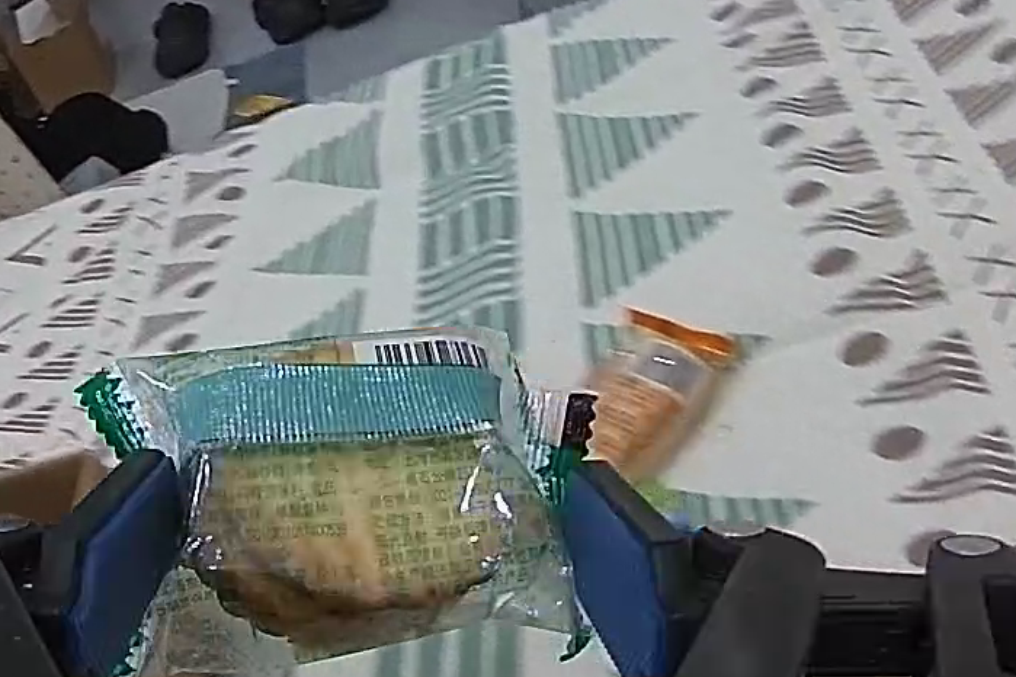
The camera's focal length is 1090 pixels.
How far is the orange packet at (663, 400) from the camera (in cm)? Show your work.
Physical size ≈ 4.4 cm
Edge pixels: (596, 366), (702, 420)
Size in pixels = √((702 − 596)² + (420 − 366)²) = 119 px
Distance from the camera = focal length × physical size ÷ size in pixels = 1090 × 4.4 ÷ 119 = 40.3 cm
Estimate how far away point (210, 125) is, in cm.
191.1
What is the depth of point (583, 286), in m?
0.465
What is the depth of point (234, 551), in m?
0.123
